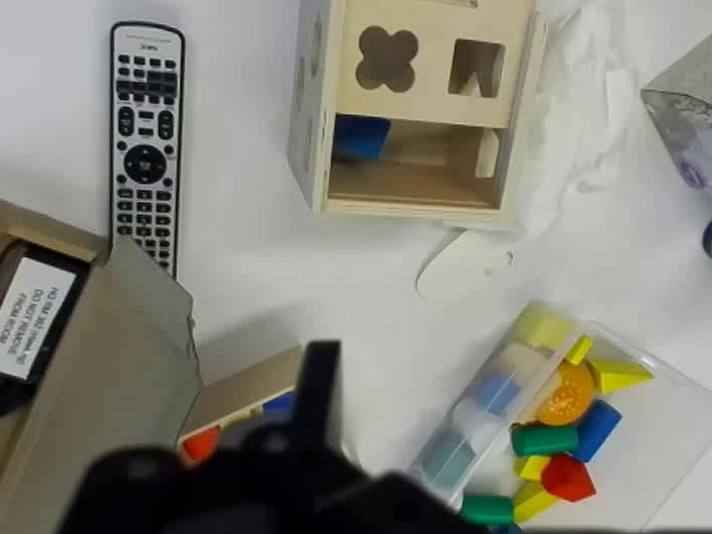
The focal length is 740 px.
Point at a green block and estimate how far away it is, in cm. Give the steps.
Location: (536, 439)
Endpoints: (512, 441), (577, 438)
Apparent size = √((577 − 512)² + (441 − 438)²) = 65 px
Actual size ≈ 6.7 cm
Depth = focal length × actual size / apparent size = 740 × 6.7 / 65 = 76.3 cm
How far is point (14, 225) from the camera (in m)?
0.53
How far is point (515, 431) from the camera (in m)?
0.75
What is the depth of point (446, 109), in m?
0.49
